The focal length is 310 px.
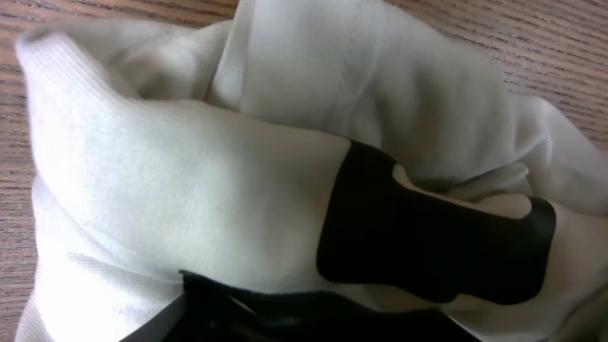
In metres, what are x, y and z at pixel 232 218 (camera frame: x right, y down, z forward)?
(-0.012, 0.007, 0.050)

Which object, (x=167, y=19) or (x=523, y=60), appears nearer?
(x=167, y=19)

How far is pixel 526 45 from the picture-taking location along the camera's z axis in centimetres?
10.4

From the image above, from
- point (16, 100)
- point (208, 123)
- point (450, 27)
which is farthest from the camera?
point (450, 27)

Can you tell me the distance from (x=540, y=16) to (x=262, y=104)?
103mm

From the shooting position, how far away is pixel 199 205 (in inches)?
1.96

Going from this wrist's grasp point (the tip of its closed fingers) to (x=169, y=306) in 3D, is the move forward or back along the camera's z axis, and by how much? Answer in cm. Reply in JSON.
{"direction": "back", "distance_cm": 2.8}

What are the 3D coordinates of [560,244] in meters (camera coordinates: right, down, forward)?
(0.062, 0.018, 0.073)

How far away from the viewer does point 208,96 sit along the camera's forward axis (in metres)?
0.063

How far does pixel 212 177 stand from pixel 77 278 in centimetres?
4.7

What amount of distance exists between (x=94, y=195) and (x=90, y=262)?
26 mm

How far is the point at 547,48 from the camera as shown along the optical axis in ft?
0.351

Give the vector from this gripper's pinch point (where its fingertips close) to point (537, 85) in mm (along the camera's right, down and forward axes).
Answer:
(86, -65, 16)

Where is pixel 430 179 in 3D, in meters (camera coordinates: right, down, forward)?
(0.034, 0.002, 0.082)

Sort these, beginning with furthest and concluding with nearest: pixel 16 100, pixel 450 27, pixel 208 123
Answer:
pixel 450 27
pixel 16 100
pixel 208 123

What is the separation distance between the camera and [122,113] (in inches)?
1.87

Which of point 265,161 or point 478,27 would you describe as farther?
point 478,27

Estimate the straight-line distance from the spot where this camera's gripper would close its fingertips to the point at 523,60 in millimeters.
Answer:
107

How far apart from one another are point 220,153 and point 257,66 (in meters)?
0.020

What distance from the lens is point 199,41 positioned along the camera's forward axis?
6.4 centimetres

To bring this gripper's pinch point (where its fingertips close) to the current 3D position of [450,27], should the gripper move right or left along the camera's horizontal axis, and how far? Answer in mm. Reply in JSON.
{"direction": "right", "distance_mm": 46}

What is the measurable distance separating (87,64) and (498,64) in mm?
117

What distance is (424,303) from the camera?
0.066 m

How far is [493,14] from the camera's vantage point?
9.7cm

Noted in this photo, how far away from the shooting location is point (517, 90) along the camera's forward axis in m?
0.110

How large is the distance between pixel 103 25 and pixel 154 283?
55 millimetres

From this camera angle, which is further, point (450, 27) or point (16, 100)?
point (450, 27)
